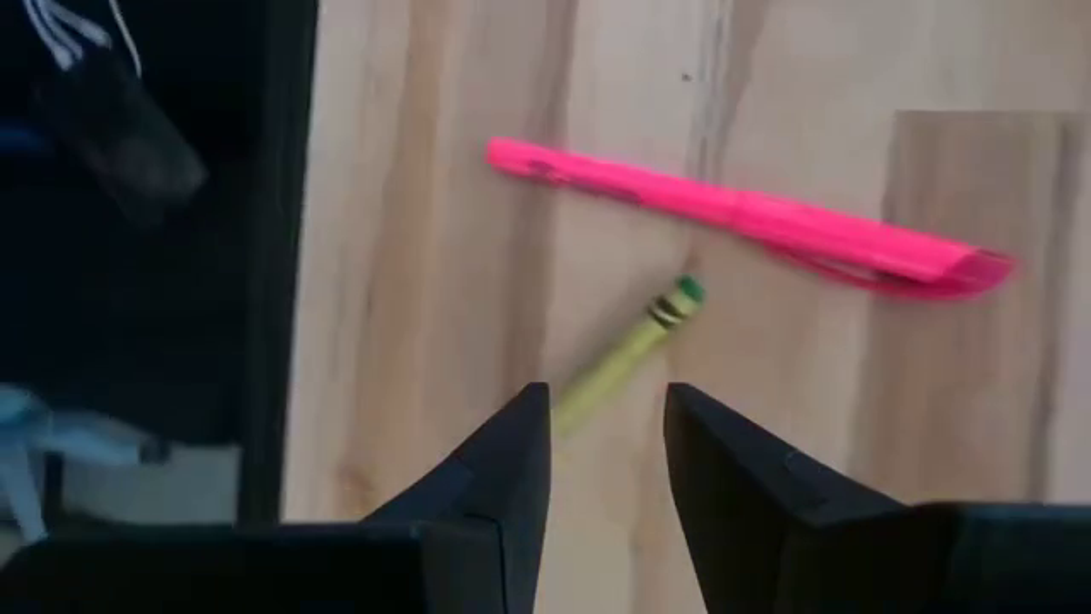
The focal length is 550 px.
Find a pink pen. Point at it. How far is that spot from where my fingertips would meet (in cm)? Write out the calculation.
Where the fingertips would meet: at (610, 402), depth ≈ 10.9 cm
Pink pen: at (749, 217), depth ≈ 14.8 cm
Ahead = object depth - fingertip depth = 14.8 - 10.9 = 3.9 cm
Right of the fingertips ≈ 4.1 cm
Down from the fingertips ≈ -4.3 cm
Total distance = sqrt(ahead^2 + right^2 + down^2) = sqrt(3.9^2 + 4.1^2 + (-4.3)^2) = 7.1 cm
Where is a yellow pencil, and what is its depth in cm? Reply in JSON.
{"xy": [623, 355], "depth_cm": 16.3}
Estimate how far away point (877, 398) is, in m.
0.145
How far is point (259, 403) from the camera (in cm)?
20.8
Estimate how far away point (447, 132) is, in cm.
18.0
